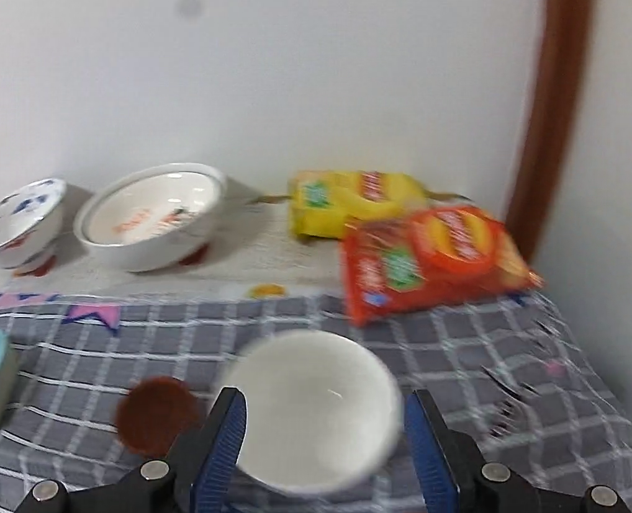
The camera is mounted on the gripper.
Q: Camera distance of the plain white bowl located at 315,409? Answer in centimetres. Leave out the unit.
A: 27.0
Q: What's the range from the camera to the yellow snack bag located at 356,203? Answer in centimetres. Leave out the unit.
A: 45.1
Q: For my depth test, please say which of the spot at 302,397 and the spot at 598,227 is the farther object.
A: spot at 598,227
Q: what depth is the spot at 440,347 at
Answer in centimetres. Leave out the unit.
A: 33.6
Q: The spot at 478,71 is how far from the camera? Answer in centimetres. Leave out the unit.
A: 45.8
